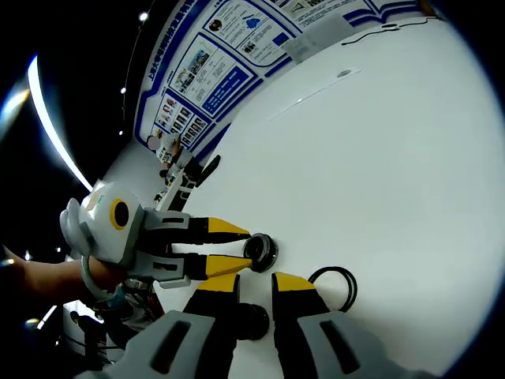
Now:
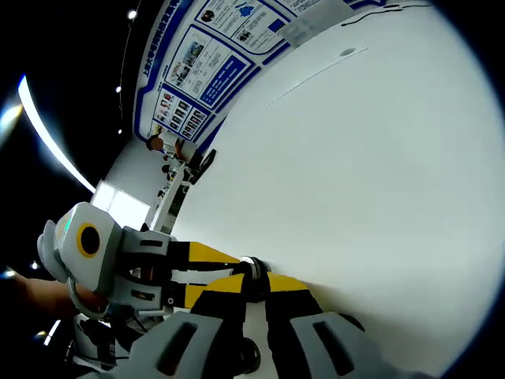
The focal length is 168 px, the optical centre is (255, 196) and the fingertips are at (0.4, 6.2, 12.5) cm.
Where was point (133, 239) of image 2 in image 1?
[155, 218]
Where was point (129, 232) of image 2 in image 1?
[150, 212]
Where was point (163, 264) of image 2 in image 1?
[183, 239]
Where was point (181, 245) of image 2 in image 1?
[200, 221]
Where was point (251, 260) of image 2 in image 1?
[263, 237]
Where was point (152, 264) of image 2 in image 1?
[172, 240]
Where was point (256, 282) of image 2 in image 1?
[264, 258]
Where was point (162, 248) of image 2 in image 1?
[183, 223]
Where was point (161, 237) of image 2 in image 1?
[181, 215]
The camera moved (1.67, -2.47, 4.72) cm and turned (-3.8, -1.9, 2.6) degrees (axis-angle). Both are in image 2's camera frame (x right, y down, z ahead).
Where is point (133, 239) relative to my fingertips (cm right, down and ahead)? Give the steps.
Match in image 1: (155, 218)
Lens distortion: too large to triangulate
Estimated depth ≈ 13.2 cm
Right of the camera ≈ -12.3 cm
Down from the camera ≈ 4.4 cm
Offset = (right, down, depth) - fingertips = (-12.3, 4.4, 13.2) - (0.4, 6.2, 12.5) = (-12.7, -1.8, 0.7) cm
Between the fingers? no
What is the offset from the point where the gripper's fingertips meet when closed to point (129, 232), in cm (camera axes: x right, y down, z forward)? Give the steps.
Match in image 1: (150, 212)
Lens distortion: too large to triangulate
Estimated depth ≈ 13.6 cm
Right of the camera ≈ -13.3 cm
Down from the camera ≈ 3.8 cm
Offset = (right, down, depth) - fingertips = (-13.3, 3.8, 13.6) - (0.4, 6.2, 12.5) = (-13.7, -2.4, 1.1) cm
Between the fingers? no
